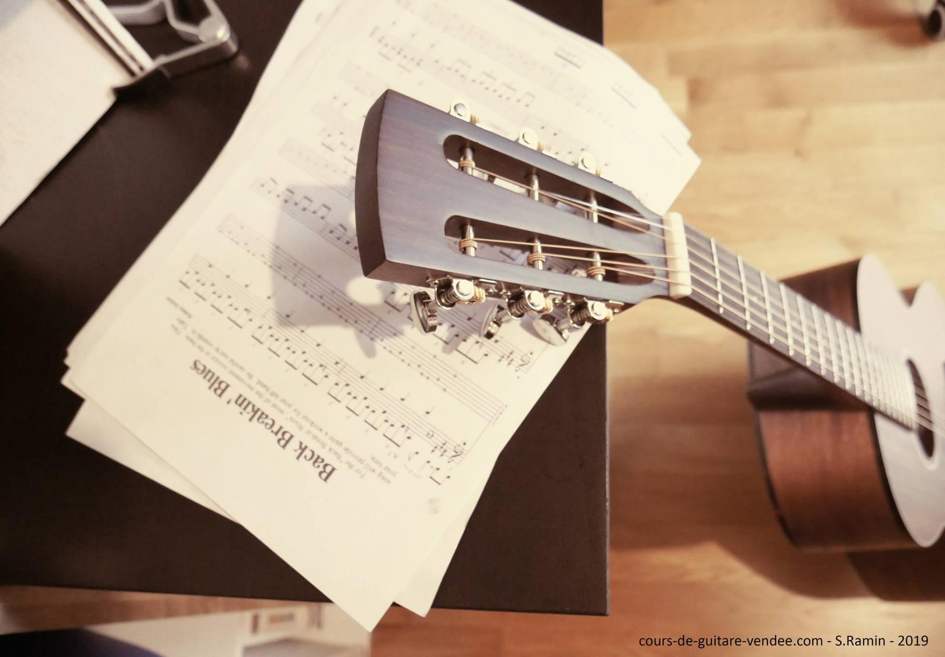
Input: distance from camera to the tuning peg at x=573, y=320?
Output: about 0.339 metres
Input: how big is the musical staff at x=329, y=370 lengthwise
Output: about 0.178 metres
Input: Pick the farther one: the guitar headstock at x=503, y=224 or the musical staff at x=329, y=370.
Output: the musical staff
Input: How much is the distance from the musical staff at x=329, y=370 to the tuning peg at x=573, y=320?
Output: about 0.133 metres
